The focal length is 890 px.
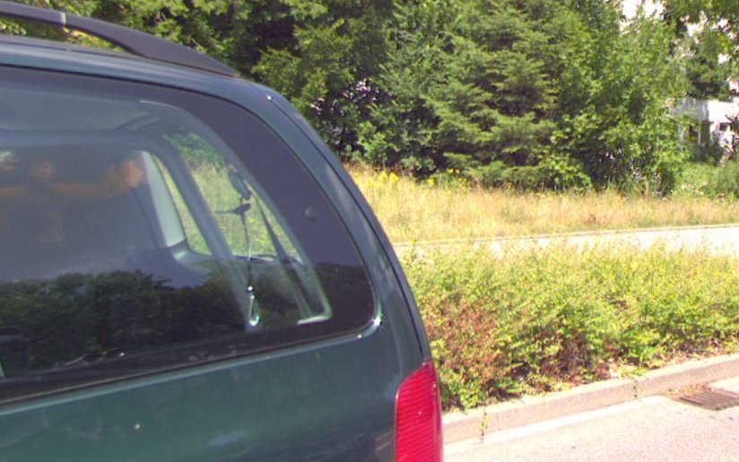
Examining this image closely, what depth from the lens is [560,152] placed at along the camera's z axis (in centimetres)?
1952

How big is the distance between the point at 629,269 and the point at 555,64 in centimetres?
1410

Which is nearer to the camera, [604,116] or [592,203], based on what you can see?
[592,203]

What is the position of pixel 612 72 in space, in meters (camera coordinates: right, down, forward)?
(5.10, -3.18, 17.94)

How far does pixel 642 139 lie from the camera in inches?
718

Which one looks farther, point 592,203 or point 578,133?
point 578,133

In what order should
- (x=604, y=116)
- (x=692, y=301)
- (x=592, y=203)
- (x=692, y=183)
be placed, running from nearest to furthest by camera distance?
(x=692, y=301) → (x=592, y=203) → (x=604, y=116) → (x=692, y=183)

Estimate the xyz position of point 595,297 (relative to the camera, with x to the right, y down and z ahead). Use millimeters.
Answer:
(1625, 459, 6243)

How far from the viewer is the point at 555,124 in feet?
63.2

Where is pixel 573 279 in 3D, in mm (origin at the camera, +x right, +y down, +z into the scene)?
(1350, 310, 5717)

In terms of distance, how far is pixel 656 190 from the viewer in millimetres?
19274

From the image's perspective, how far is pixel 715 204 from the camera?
17.4m

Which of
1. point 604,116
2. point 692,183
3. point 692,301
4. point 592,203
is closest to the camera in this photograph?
point 692,301

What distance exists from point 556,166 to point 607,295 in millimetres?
12559

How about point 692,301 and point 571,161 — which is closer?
point 692,301

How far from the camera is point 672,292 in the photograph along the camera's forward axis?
6413mm

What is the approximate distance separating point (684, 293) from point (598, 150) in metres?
12.9

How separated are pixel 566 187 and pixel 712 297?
42.2 feet

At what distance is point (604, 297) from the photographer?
630 centimetres

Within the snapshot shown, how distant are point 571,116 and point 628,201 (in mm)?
2890

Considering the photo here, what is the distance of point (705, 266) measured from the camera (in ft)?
24.5

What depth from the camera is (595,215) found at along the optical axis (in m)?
15.3

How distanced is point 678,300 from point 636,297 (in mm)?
443
